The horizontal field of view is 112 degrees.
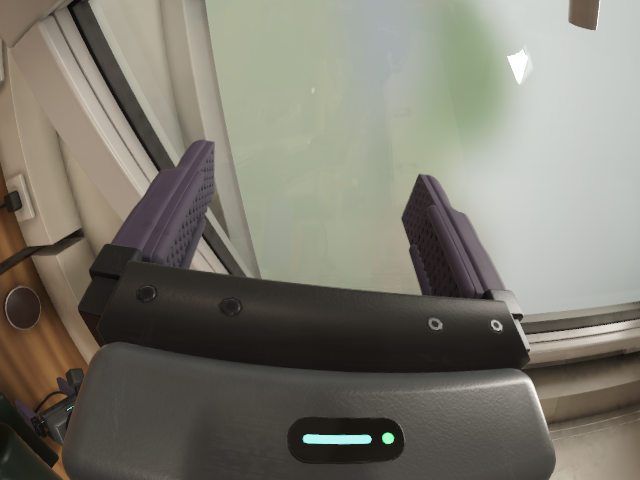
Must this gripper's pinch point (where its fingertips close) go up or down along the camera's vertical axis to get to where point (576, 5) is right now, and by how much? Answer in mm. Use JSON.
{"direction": "up", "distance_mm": 73}

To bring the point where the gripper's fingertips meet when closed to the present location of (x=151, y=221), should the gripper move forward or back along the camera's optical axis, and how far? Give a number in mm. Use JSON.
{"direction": "back", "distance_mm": 63}

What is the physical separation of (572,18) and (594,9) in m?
0.013

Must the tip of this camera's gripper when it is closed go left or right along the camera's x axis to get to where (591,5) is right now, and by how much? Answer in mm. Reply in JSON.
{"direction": "right", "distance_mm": 118}

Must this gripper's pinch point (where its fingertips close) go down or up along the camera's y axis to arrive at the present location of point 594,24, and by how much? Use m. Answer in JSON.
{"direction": "up", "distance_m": 0.067}

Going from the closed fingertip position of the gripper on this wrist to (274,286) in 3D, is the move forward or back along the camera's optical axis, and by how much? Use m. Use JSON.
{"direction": "back", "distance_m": 0.084}

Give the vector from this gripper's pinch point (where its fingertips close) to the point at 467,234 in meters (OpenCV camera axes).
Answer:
(0.058, 0.026, -0.036)

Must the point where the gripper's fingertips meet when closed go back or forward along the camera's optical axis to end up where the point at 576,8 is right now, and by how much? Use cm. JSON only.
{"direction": "back", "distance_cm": 6.7}

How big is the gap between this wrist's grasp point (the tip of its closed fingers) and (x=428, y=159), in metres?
0.386

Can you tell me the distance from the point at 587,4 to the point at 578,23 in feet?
0.036

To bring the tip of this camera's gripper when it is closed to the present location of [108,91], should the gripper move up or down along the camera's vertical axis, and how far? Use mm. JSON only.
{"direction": "up", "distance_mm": 108}

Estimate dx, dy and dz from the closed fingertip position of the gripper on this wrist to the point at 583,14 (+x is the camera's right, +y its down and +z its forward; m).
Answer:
(0.116, -0.069, -0.068)

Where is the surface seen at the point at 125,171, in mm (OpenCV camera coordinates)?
(-183, -64, 265)

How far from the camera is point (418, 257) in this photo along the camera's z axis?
13.6 centimetres

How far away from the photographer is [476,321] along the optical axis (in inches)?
2.73

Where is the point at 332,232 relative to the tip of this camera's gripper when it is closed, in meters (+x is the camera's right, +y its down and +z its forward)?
(0.024, 0.015, 0.422)

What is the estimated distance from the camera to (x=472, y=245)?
0.110 metres

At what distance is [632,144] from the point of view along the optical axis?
365mm

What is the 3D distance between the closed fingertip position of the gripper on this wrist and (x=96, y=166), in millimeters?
247
